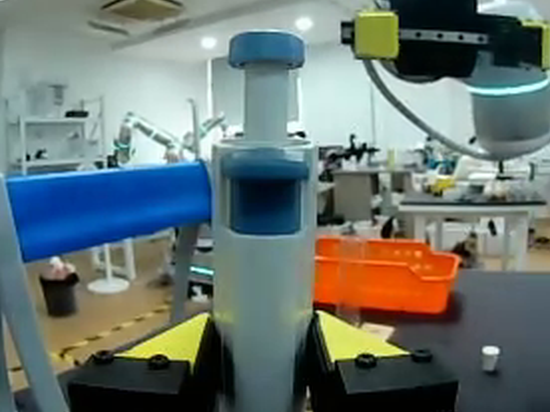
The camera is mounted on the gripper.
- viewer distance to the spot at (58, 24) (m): 4.15
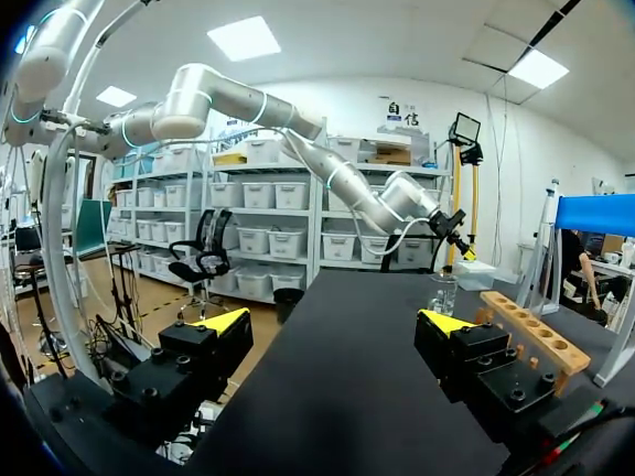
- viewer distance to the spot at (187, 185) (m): 2.15
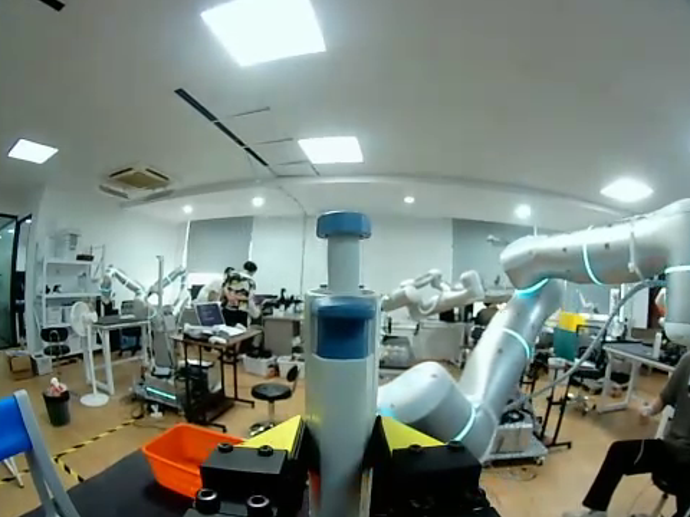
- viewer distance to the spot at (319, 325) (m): 0.09
